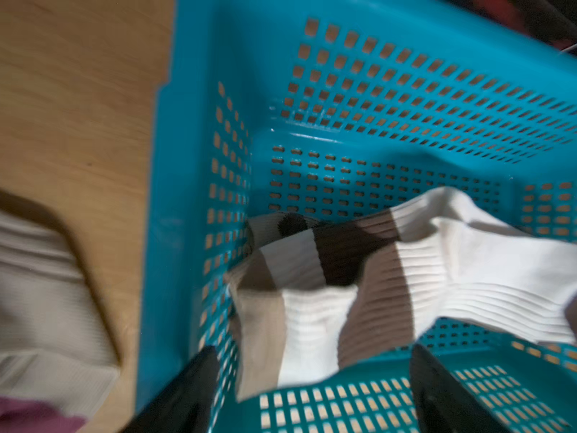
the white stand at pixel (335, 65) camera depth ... not in frame
pixel of the banded socks ... (478, 270)
